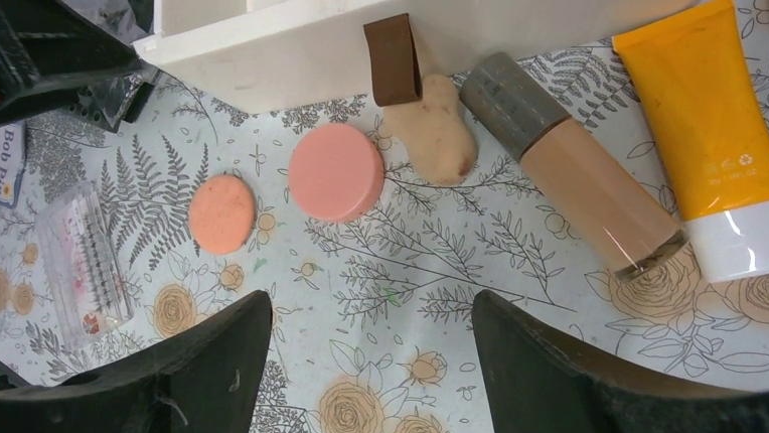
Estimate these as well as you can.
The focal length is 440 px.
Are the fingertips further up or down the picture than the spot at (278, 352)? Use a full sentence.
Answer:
In the picture, the fingertips appear further up.
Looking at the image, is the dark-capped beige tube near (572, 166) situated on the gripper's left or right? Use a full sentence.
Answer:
From the hand's current position, the dark-capped beige tube near (572, 166) is to the right.
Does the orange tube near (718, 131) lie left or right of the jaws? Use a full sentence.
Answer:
In the photo, the orange tube near (718, 131) is found to the right of the gripper.
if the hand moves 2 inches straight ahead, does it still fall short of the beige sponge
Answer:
Yes
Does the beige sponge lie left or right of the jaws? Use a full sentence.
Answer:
To grasp the beige sponge, the jaws have to slide right.
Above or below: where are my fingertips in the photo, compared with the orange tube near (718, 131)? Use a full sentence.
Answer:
In the photo, the fingertips are below the orange tube near (718, 131).
